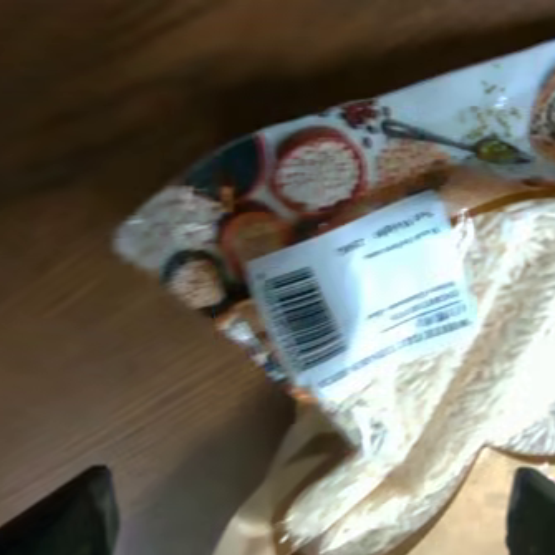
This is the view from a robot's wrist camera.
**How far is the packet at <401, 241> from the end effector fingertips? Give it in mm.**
56mm.

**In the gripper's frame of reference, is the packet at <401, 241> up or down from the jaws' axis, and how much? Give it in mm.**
Up by 33mm.

